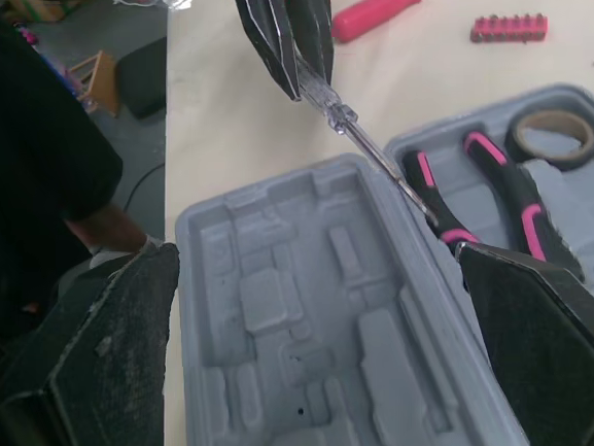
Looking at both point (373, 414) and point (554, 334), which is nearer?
point (554, 334)

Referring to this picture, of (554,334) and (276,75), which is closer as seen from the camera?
(554,334)

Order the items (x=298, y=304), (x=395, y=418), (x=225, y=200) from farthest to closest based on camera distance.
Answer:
(x=225, y=200) > (x=298, y=304) > (x=395, y=418)

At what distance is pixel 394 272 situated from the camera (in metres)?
0.198

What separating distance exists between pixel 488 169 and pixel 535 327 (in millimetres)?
163

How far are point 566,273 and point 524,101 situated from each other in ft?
0.645

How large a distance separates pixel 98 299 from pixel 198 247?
0.176m

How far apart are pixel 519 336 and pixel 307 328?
125 mm

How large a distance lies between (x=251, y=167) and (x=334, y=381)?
15.2cm

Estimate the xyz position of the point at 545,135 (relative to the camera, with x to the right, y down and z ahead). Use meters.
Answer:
(0.137, -0.048, 0.223)

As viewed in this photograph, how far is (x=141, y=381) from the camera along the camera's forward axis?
71 millimetres

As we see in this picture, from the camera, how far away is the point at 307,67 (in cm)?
18.8

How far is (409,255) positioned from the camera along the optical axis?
0.194 m

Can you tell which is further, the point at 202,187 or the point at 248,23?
the point at 202,187

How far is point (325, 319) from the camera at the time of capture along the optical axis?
0.193 m

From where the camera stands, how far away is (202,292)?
8.58 inches

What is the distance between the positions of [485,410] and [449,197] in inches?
4.14

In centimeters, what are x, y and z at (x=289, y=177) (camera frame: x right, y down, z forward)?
(-0.5, -2.7, 24.0)

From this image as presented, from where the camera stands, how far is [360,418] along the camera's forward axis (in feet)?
0.540

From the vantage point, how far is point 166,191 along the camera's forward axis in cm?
28.1

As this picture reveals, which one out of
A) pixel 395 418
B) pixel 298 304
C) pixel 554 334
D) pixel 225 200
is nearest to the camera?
pixel 554 334

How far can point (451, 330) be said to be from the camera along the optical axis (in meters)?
0.171

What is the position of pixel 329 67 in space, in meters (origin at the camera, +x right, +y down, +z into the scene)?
(0.015, -0.072, 0.186)
